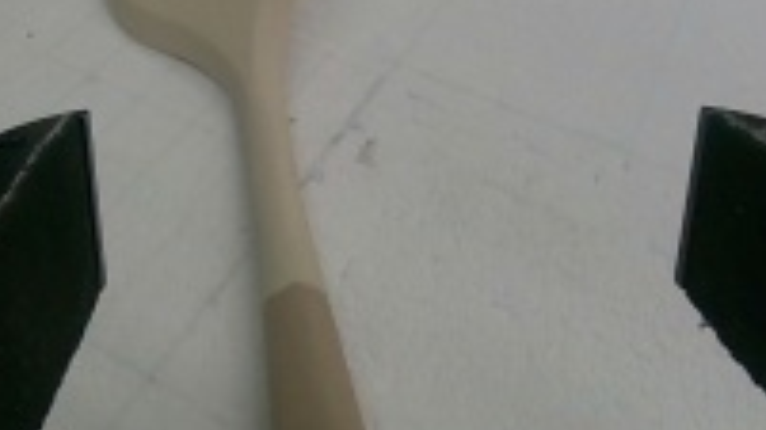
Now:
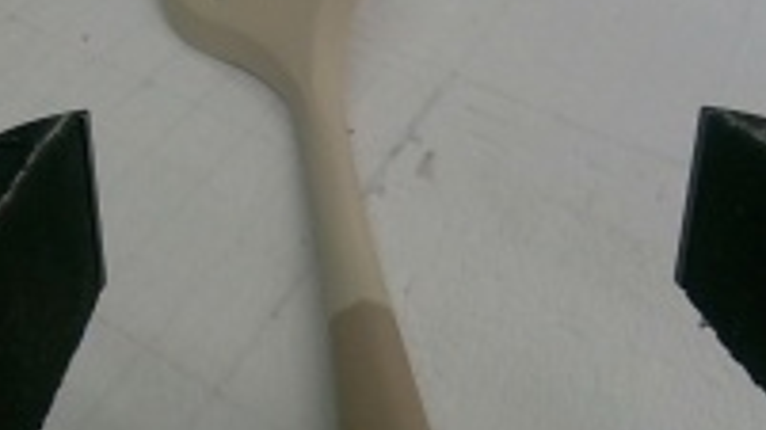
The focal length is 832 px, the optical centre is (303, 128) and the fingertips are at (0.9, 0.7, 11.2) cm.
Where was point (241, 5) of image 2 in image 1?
out of view
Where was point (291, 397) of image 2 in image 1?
[225, 381]
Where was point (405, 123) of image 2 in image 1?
[347, 112]
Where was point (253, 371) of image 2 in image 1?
[188, 356]
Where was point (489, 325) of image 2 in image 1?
[424, 306]
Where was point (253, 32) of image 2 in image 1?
[196, 25]
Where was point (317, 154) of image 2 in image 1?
[258, 143]
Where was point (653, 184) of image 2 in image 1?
[592, 166]
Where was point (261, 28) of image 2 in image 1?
[203, 21]
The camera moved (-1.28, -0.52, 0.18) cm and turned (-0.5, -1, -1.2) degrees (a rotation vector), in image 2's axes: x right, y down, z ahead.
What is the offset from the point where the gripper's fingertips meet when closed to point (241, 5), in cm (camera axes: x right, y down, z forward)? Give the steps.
Same point in image 1: out of view, so can't triangulate
Depth: about 26.4 cm
Right of the camera = (x - centre x) * depth / focal length = (241 - 303) * 26.4 / 832 = -2.0 cm
Down from the camera = (y - centre y) * depth / focal length = (5 - 128) * 26.4 / 832 = -3.9 cm
From the fingertips = (right, down, depth) - fingertips = (-2.0, -3.9, 26.4) - (0.9, 0.7, 11.2) = (-2.9, -4.6, 15.2) cm
Is that point where the fingertips would close? no
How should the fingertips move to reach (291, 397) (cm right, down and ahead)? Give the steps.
Same point in image 1: (225, 381)
Lens distortion: small
Corrected for the turn = (225, 381) rotated by (0.5, 1, 1.2) degrees = (235, 371)
Disparity in x = 235 - 291 = -56 px
Pixels from centre = 235 - 303 = -68 px
Depth = (focal length * move right - pixels from centre * move ahead) / disparity = (832 * (-1.28) - (-68) * 0.18) / (-56) = (-1064.96 - (-12.24)) / (-56) = -1052.72 / (-56) = 18.8 cm
Right of the camera = (x - centre x) * depth / focal length = (291 - 303) * 18.8 / 832 = -0.3 cm
Down from the camera = (y - centre y) * depth / focal length = (397 - 128) * 18.8 / 832 = 6.1 cm
From the fingertips = (right, down, depth) - fingertips = (-0.3, 6.1, 18.8) - (0.9, 0.7, 11.2) = (-1.2, 5.4, 7.6) cm
Is that point where the fingertips would close? no
